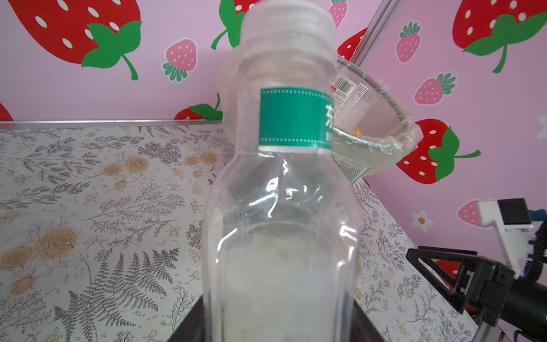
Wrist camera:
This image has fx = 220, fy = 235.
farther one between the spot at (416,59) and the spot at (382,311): the spot at (416,59)
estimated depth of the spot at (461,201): 55 cm
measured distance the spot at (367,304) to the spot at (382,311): 4 cm
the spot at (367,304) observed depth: 44 cm
